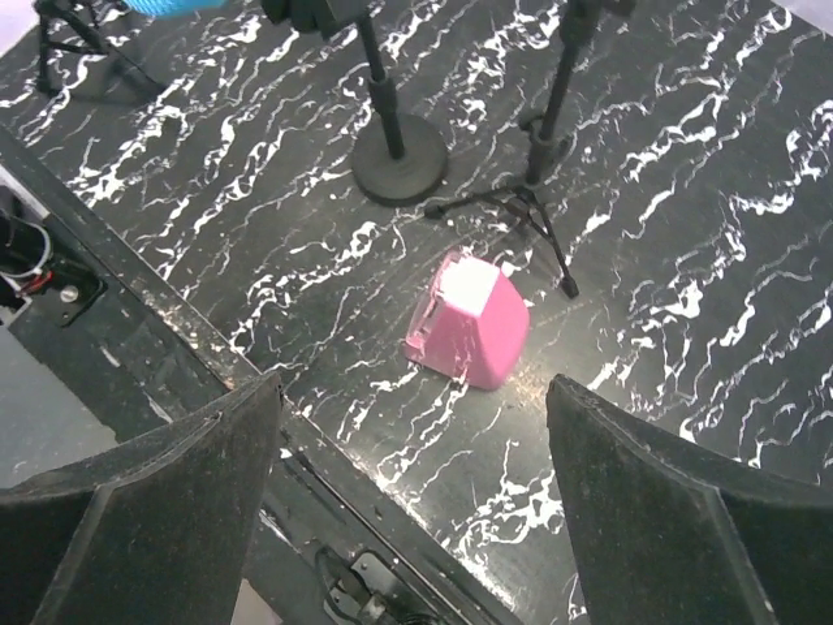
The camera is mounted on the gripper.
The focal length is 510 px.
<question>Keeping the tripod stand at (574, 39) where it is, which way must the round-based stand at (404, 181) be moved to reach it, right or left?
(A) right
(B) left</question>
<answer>A</answer>
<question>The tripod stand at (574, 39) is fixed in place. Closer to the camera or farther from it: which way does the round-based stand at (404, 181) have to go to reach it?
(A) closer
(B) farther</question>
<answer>A</answer>
